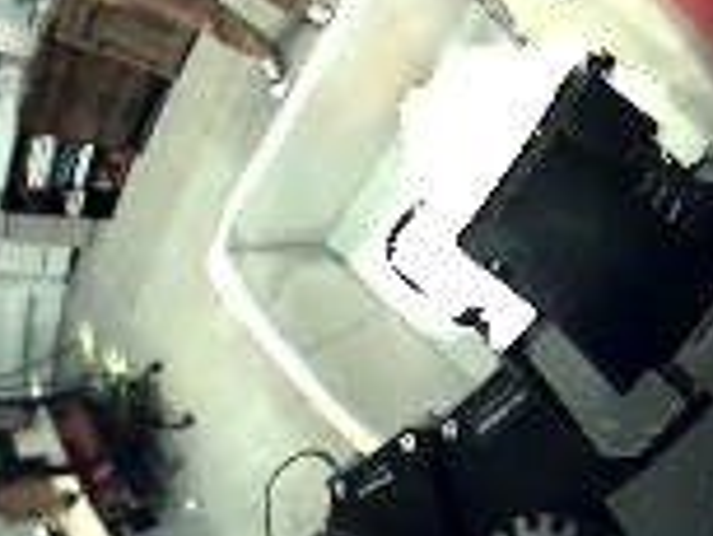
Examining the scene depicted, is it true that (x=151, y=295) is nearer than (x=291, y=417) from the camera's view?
No

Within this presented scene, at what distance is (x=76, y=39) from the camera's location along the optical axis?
1.14m

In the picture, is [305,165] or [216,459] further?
[216,459]

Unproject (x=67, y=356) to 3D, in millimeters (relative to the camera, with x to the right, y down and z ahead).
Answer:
(-2693, 1047, 2791)

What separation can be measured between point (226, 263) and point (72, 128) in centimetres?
201.7

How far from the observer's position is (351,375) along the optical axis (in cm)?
26.0

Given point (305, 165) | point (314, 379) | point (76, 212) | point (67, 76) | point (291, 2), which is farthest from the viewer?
point (76, 212)

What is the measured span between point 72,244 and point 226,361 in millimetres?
1750

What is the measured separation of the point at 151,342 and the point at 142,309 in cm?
21.5

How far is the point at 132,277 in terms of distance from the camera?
2061mm

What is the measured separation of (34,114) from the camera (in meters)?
1.25

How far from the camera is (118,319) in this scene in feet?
7.27

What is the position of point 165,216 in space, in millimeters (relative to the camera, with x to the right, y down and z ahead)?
(-1086, -246, 1828)

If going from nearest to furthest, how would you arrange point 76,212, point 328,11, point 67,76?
point 328,11, point 67,76, point 76,212

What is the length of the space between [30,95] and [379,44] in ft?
6.59

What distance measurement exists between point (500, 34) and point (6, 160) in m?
2.51

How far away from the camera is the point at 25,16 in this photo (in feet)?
3.19

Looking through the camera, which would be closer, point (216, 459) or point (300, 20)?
point (300, 20)

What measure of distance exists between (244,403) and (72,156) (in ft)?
5.66

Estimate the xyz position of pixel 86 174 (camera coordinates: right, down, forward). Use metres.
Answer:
(-1.768, -0.506, 1.854)

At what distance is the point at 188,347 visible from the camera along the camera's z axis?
179.2 cm

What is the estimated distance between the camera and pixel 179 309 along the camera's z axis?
5.940ft

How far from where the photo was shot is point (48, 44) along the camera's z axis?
1.06m
